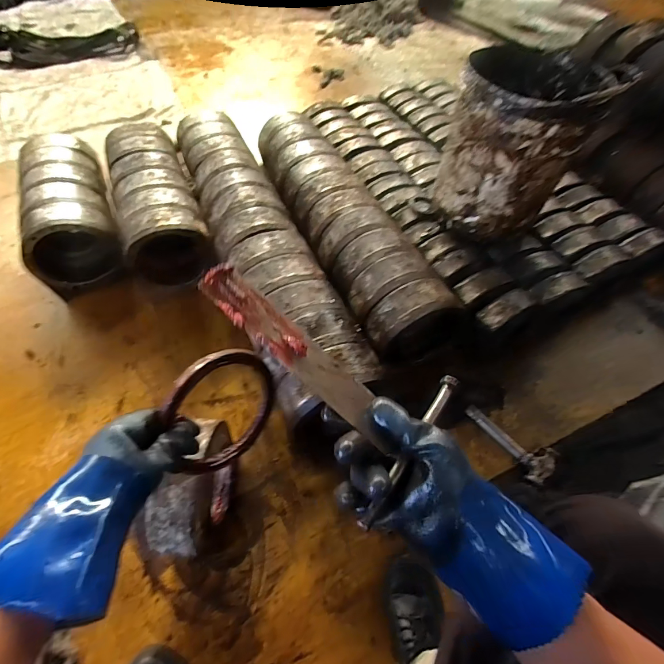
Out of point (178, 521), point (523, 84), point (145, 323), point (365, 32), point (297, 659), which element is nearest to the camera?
point (178, 521)

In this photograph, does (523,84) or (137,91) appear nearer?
(523,84)

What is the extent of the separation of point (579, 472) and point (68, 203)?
4.647 ft

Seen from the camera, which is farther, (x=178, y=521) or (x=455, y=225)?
(x=455, y=225)

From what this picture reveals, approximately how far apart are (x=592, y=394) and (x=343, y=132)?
1.061m

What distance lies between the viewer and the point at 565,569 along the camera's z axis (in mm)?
265

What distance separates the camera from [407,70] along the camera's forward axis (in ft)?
6.159

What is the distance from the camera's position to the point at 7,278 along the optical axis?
107.5 centimetres

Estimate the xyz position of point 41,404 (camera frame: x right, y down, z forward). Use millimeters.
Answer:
(-673, 169, 887)

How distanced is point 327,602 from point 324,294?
23.21 inches

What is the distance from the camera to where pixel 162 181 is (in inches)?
40.38

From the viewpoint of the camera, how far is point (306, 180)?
1.050 metres

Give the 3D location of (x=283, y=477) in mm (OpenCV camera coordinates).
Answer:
(-105, 314, 825)

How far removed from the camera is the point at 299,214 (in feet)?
3.495

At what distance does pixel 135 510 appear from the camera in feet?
1.124

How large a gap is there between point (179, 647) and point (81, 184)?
1.082 meters

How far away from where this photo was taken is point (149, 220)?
3.030ft

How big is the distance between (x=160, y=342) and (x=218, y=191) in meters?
0.424

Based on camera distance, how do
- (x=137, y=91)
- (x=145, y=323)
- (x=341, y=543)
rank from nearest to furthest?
(x=341, y=543) < (x=145, y=323) < (x=137, y=91)

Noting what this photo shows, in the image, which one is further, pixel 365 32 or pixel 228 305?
pixel 365 32

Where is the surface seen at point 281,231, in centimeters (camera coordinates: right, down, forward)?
(-12.4, -24.9, 94.2)

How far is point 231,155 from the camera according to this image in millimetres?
1081

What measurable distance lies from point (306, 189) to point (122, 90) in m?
1.312
